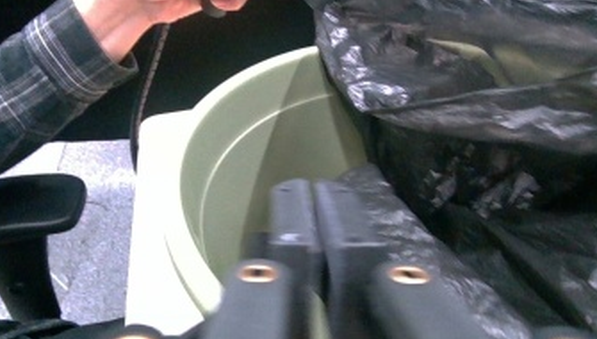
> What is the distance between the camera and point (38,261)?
Depth: 0.472 m.
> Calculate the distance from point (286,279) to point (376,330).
The distance is about 0.018 m.
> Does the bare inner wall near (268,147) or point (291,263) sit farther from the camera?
Farther: the bare inner wall near (268,147)
